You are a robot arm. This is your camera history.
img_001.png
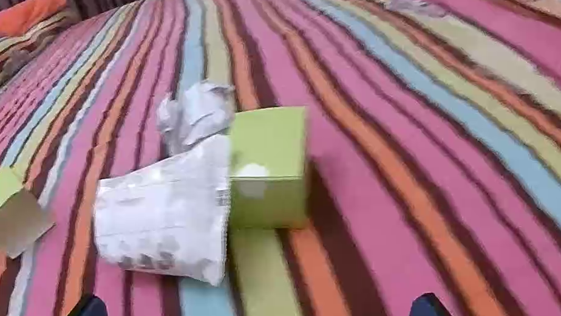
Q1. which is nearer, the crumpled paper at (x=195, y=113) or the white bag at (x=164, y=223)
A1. the white bag

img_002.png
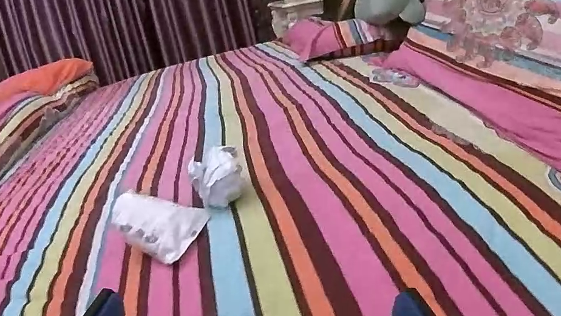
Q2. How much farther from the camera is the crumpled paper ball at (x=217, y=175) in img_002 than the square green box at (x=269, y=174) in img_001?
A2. 20.5 cm

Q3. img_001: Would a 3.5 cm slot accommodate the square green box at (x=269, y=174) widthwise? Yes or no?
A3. no

